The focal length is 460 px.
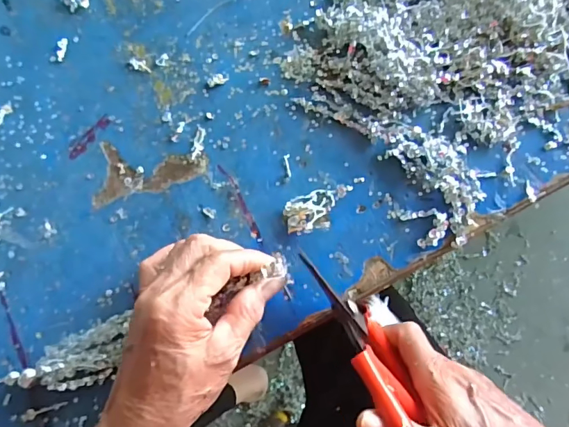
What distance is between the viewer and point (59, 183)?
35.2 cm

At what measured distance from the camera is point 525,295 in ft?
3.228

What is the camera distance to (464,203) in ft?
1.050

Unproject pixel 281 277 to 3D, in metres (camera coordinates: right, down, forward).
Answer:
(-0.002, 0.041, 0.296)

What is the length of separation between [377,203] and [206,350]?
15.7cm

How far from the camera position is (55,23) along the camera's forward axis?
38.8 cm

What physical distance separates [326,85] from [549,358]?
89.6 cm

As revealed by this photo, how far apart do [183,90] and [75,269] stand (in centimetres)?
15.5

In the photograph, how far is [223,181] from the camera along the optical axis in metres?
0.344

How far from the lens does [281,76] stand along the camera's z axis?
361 millimetres

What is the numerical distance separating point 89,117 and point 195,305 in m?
0.195

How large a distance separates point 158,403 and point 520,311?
94.0cm

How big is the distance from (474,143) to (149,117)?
24.7cm

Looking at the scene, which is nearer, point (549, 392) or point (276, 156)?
point (276, 156)

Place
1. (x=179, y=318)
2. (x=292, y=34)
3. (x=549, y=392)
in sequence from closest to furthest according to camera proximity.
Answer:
(x=179, y=318)
(x=292, y=34)
(x=549, y=392)

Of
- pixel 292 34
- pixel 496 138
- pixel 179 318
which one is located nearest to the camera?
pixel 179 318

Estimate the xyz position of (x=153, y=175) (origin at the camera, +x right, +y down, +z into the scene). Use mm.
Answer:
(-97, -28, 348)

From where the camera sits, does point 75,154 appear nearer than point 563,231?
Yes

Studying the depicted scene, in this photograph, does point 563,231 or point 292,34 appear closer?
point 292,34

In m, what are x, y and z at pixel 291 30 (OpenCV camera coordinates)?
(0.006, -0.146, 0.369)

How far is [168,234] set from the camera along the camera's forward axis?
0.335m

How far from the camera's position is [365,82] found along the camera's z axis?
34.8cm

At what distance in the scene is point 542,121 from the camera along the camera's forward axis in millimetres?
335
